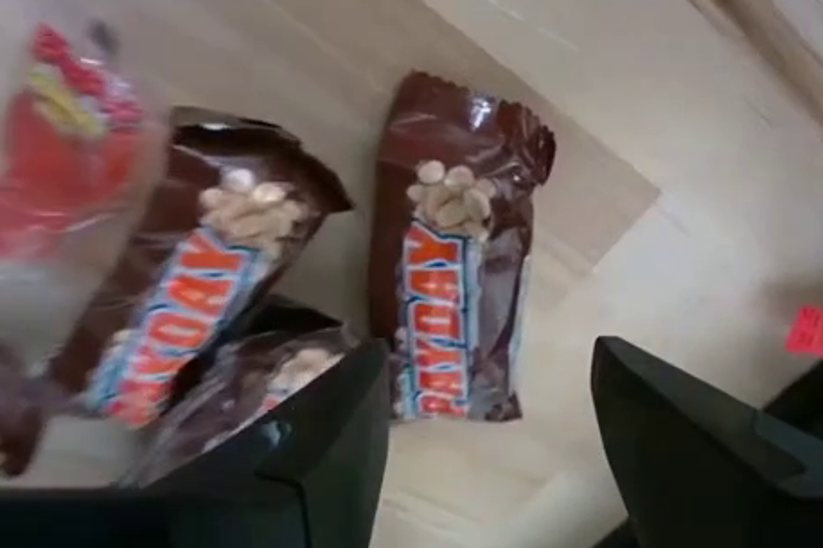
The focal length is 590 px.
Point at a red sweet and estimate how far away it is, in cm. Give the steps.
Location: (60, 139)
Edges: (2, 132), (133, 181)
Apparent size = sqrt((133 - 2)^2 + (181 - 132)^2) = 140 px
Actual size: about 3.0 cm
Distance = focal length * actual size / apparent size = 590 * 3.0 / 140 = 12.6 cm
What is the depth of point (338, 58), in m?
0.121
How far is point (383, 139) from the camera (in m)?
0.123
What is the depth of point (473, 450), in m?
0.183
